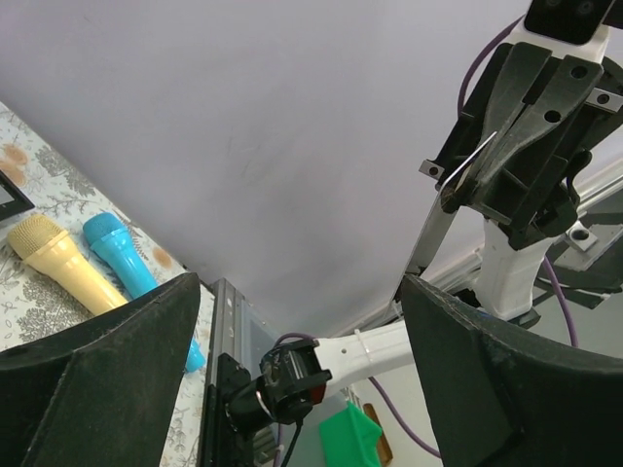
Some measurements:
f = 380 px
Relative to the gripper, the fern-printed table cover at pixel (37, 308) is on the left.
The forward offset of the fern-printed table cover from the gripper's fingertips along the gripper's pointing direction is 9.9 cm.
